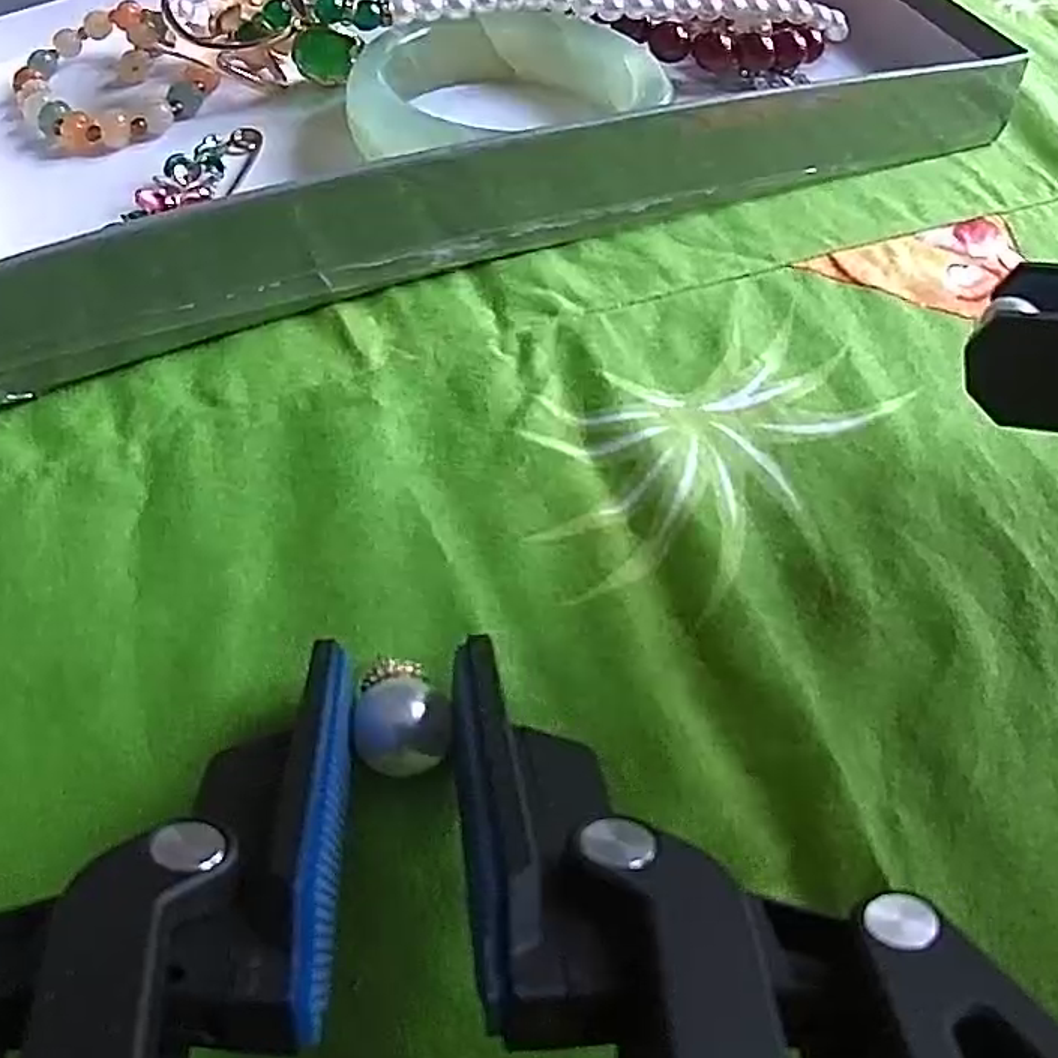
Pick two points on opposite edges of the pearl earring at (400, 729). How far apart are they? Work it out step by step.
Physical size ≈ 1.5 cm
Edge pixels: (400, 665), (400, 778)
Size in the image = 778 − 665 = 113 px
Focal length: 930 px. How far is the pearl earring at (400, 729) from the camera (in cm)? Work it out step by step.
Depth = focal length × physical size / size in the image = 930 × 1.5 / 113 = 12.3 cm
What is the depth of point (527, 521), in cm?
14.9
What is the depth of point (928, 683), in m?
0.126
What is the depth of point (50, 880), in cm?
11.3
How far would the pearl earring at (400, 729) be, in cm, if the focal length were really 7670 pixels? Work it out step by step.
Depth = focal length × physical size / size in the image = 7670 × 1.5 / 113 = 101.8 cm
